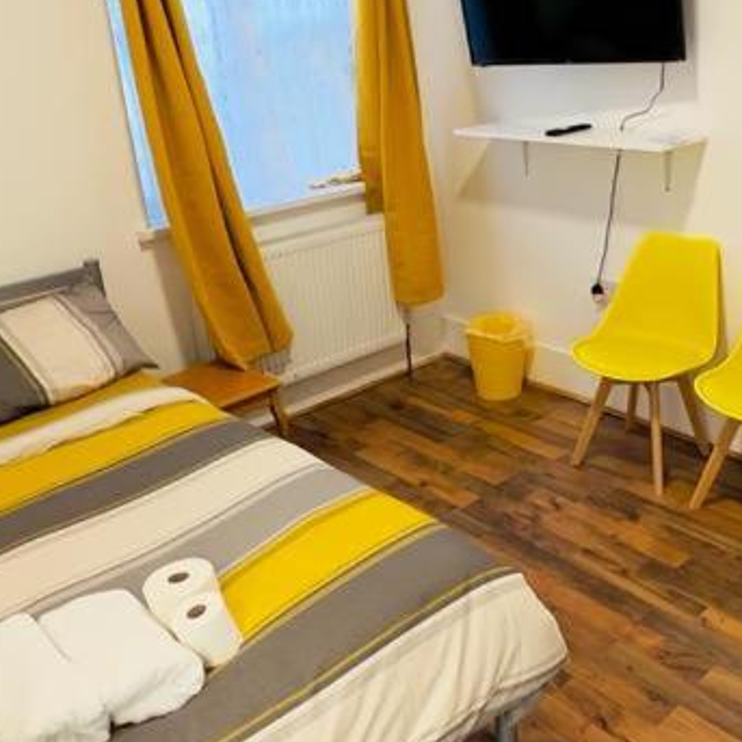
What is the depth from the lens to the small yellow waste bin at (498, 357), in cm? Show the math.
Edge pixels: (499, 310), (498, 403)
Physical span across the view ~ 39.2 cm
Span in pixels = sqrt((499 - 498)**2 + (403 - 310)**2) = 93 px
Focal length ~ 860 px
Depth = focal length * physical span / span in pixels = 860 * 39.2 / 93 = 362.5 cm
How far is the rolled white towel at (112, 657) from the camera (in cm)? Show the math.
Edge pixels: (84, 595), (172, 712)
Physical span across the view ~ 23.5 cm
Span in pixels = sqrt((172 - 84)**2 + (712 - 595)**2) = 146 px
Depth = focal length * physical span / span in pixels = 860 * 23.5 / 146 = 138.4 cm
